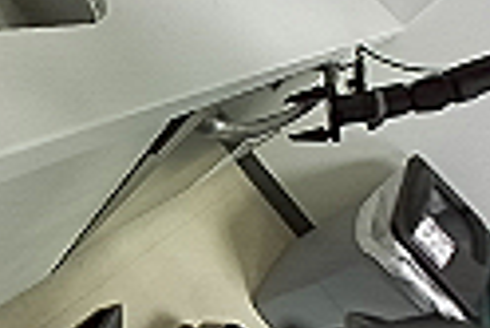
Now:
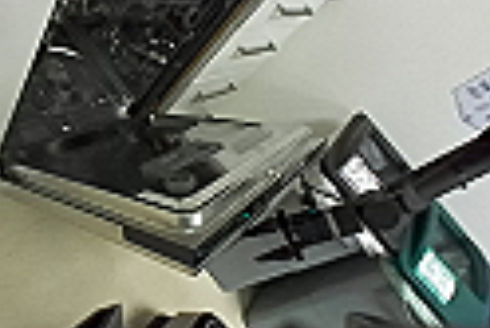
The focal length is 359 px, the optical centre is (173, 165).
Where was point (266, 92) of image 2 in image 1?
hidden
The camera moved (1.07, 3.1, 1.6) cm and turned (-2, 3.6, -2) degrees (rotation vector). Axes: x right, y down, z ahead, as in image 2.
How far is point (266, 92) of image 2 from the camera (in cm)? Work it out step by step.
In image 1: hidden, so can't triangulate
Depth by eye ~ 156.9 cm
